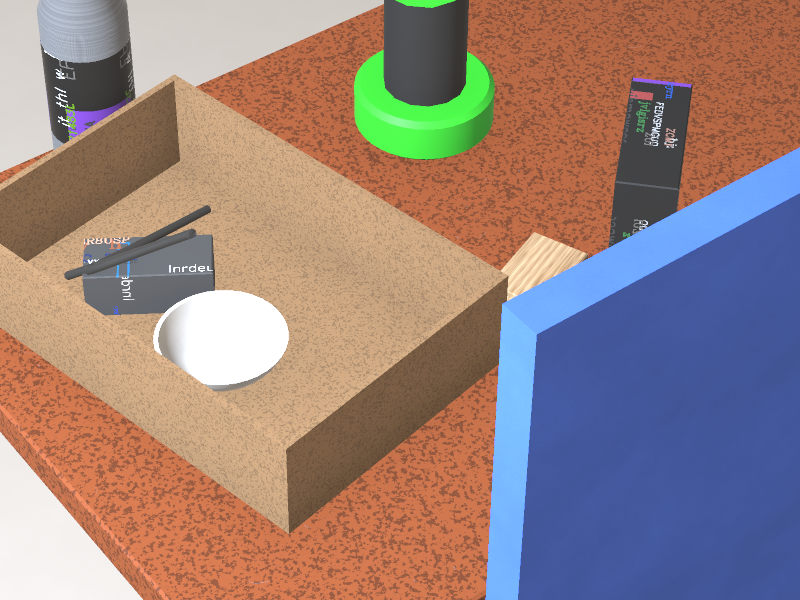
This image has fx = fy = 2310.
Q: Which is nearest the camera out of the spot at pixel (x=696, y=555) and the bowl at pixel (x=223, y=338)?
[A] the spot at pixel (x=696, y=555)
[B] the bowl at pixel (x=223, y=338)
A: A
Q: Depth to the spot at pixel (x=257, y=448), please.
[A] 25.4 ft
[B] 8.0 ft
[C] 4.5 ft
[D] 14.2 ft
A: C
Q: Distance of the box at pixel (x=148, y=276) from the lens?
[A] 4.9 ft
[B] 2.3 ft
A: A
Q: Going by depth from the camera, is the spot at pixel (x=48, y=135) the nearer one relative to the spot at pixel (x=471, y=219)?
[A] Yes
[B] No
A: B
